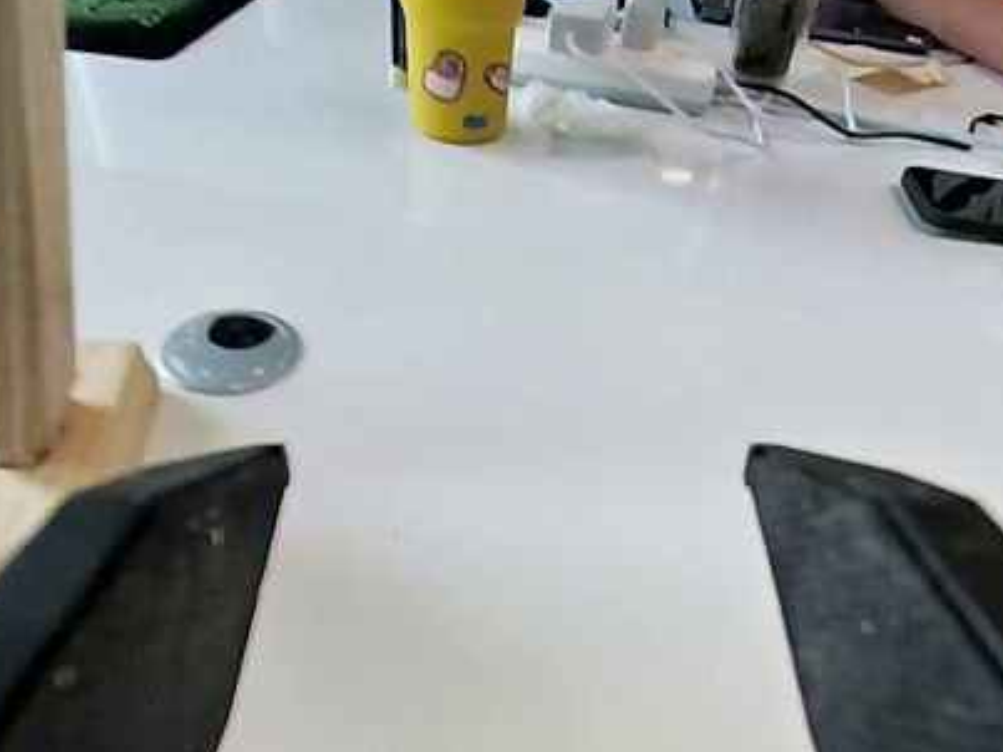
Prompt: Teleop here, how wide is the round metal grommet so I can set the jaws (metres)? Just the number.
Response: 0.058

